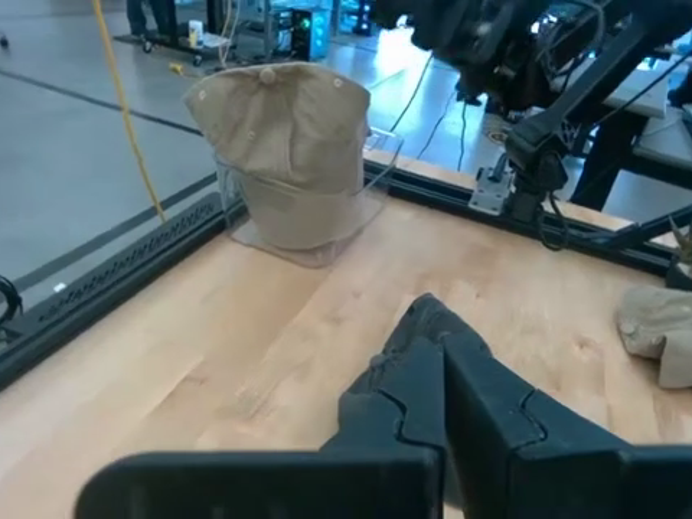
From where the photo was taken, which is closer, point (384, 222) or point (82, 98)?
point (384, 222)

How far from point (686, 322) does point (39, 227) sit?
2.313 meters

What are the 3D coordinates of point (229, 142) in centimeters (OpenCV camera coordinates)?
(-12.6, -12.9, 52.8)

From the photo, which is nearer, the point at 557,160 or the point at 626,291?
the point at 626,291

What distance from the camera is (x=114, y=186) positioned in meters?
2.432

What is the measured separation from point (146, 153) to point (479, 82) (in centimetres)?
259.5

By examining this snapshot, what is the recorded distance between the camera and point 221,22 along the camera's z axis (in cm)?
462.4

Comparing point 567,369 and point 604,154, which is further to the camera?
point 604,154

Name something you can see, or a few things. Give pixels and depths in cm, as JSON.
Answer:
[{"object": "tan hat", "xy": [287, 137], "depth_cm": 51.6}]

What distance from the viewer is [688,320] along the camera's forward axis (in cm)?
50.2

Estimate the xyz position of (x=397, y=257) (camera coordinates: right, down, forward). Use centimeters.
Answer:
(6.9, -0.3, 62.0)

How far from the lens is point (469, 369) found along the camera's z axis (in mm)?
82

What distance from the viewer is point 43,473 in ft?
1.135

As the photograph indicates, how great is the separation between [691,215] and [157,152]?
2.768m

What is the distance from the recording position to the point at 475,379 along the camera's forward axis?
7.8 centimetres

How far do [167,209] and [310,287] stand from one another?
1.934 meters

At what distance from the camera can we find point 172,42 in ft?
14.954

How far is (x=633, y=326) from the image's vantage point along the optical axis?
525 mm
